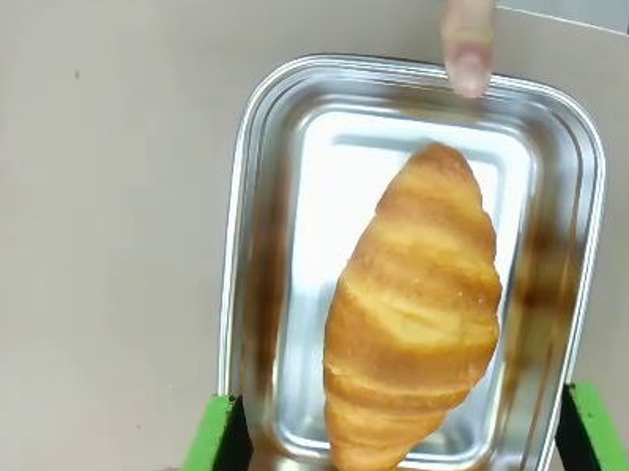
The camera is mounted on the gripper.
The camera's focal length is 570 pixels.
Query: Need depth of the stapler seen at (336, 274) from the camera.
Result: not in this picture
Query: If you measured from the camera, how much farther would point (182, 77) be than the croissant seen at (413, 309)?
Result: 0.044 m
